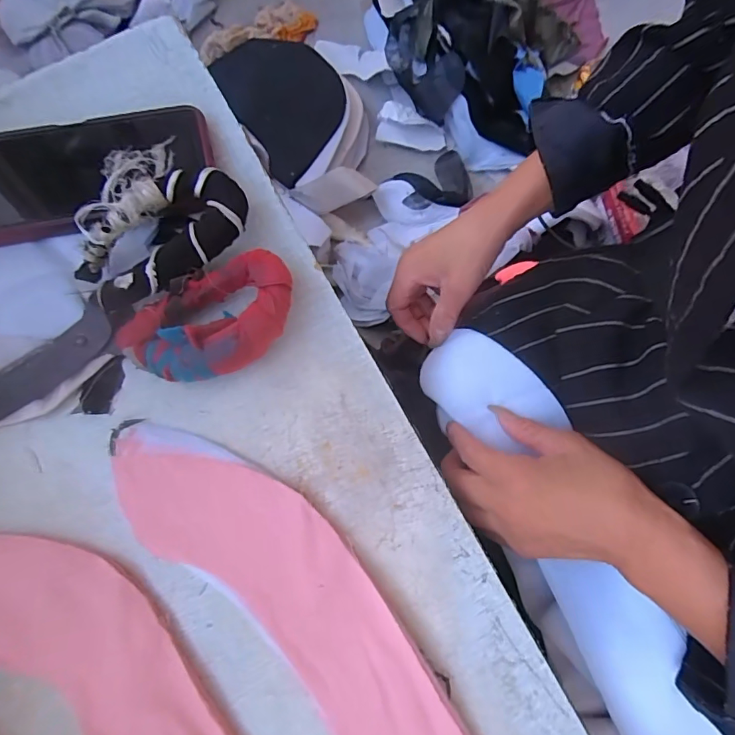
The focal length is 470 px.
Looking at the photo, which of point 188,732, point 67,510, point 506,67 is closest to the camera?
point 188,732

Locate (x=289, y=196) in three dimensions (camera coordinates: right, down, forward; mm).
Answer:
(-124, -274, 747)

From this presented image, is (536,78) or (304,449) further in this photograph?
(536,78)

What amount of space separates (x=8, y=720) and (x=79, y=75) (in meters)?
0.428

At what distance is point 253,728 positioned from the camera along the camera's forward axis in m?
0.264

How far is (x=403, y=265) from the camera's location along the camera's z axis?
378 mm

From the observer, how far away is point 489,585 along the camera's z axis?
278mm

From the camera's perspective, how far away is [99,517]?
28.7cm

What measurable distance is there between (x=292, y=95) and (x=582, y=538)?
2.534ft

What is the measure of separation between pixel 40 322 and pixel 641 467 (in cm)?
39.5

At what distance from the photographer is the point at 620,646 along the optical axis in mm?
316

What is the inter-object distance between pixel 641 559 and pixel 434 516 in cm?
11.6

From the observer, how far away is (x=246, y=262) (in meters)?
0.291

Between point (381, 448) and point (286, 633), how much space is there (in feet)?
0.384

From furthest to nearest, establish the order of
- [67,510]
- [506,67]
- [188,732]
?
[506,67] → [67,510] → [188,732]

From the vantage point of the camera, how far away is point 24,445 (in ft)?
0.972

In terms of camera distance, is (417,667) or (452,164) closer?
(417,667)

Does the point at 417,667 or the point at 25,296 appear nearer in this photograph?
the point at 417,667

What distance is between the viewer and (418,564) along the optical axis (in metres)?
0.280

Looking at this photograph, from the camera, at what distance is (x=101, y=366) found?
0.301 metres

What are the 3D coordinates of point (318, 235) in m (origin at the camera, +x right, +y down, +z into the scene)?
(-0.076, -0.206, 0.732)

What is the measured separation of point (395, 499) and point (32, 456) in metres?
0.230

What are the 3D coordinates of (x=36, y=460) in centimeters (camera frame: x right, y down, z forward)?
(-20.9, 5.8, 29.5)
